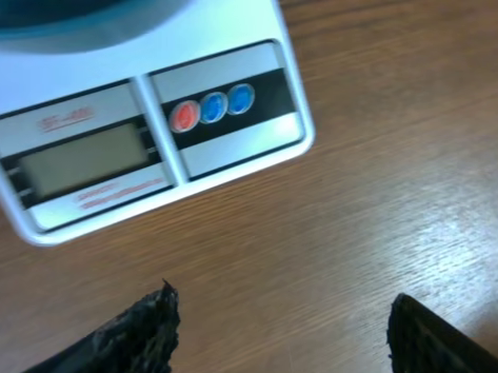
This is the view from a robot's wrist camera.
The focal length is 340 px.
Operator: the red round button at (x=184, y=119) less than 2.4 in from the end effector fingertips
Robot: No
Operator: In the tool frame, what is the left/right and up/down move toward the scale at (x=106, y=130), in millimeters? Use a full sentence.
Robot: The alignment correction needed for the scale at (x=106, y=130) in the end effector's frame is 86 mm to the left and 27 mm up.
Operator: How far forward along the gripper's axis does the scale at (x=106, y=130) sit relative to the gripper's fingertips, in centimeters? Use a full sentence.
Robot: Ignoring sideways offset, the scale at (x=106, y=130) is ahead of the fingertips along the gripper's axis by 8.7 cm.
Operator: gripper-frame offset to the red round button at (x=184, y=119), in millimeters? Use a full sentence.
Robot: The hand-frame displacement from the fingertips to the red round button at (x=184, y=119) is 51 mm to the left, 29 mm up and 98 mm forward.
